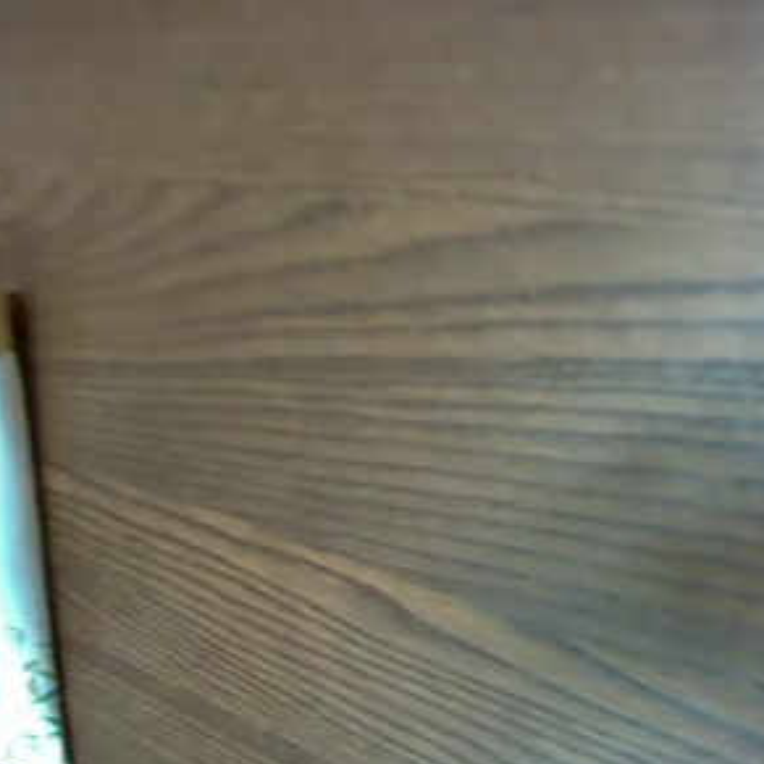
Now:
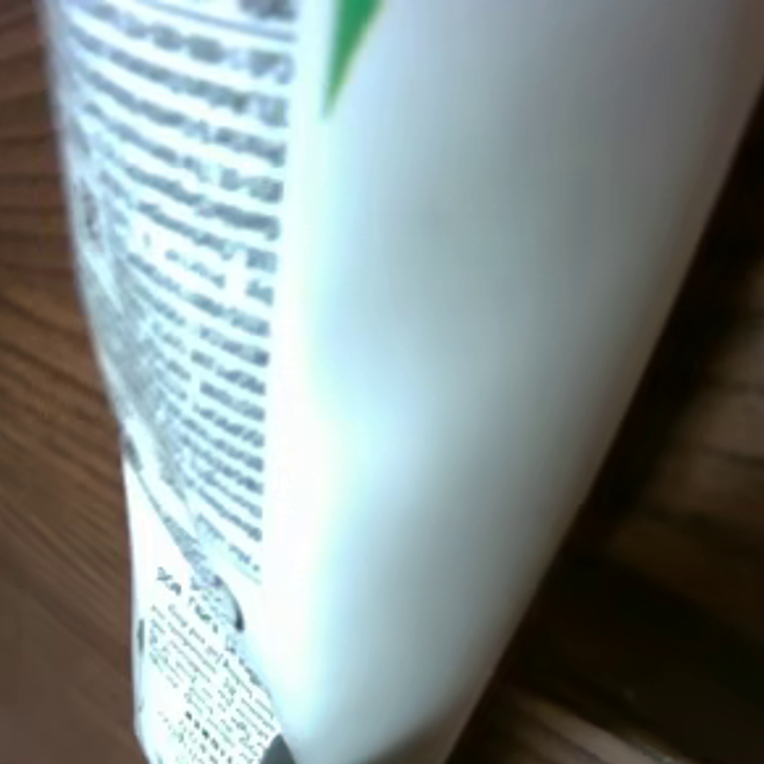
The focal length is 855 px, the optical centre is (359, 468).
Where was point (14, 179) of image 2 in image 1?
[116, 431]
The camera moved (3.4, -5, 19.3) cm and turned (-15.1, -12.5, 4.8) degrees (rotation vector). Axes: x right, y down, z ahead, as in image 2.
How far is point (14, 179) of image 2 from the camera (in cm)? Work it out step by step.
In image 1: (116, 431)
Lens distortion: small
Without the rotation = (116, 431) rotated by (15.1, 12.5, -4.8) degrees = (292, 216)
Parallax in x = 292 - 14 = 278 px
Pixels from centre = 292 - 359 = -67 px
Depth = (focal length * move right - pixels from centre * move ahead) / parallax = (855 * 3.4 - (-67) * 19.3) / 278 = (2907 - (-1293.1)) / 278 = 4200.1 / 278 = 15.1 cm
